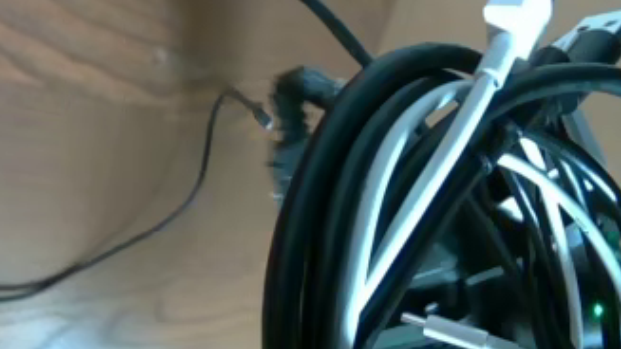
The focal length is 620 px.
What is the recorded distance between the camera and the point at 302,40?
27.80 inches

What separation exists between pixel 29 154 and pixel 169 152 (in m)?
0.16

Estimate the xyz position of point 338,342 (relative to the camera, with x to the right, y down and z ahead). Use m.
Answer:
(0.004, 0.023, 0.083)

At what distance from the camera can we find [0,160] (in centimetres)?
36.4

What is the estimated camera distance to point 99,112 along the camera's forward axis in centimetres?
43.3

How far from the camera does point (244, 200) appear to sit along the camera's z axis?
715 mm

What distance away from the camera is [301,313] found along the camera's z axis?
8.4 cm

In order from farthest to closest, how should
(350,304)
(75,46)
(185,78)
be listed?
1. (185,78)
2. (75,46)
3. (350,304)

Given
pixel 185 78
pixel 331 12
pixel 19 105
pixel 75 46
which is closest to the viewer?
pixel 19 105

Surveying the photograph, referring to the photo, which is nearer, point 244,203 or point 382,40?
point 244,203

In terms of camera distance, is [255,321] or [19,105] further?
[255,321]

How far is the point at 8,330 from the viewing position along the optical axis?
1.391 feet

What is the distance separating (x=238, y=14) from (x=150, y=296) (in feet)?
0.92

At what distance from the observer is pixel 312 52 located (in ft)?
2.43

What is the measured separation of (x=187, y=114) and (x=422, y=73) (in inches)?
17.60

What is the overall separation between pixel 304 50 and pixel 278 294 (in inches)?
25.82

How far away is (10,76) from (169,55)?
5.98 inches

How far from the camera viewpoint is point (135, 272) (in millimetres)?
552

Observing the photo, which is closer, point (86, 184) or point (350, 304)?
point (350, 304)

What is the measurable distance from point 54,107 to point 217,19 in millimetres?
182

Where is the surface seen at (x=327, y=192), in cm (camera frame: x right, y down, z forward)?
(0.2, 0.3, 9.1)

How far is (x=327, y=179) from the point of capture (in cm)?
9.2

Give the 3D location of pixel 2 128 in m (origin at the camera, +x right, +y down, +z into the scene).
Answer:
(-0.178, -0.027, 0.357)
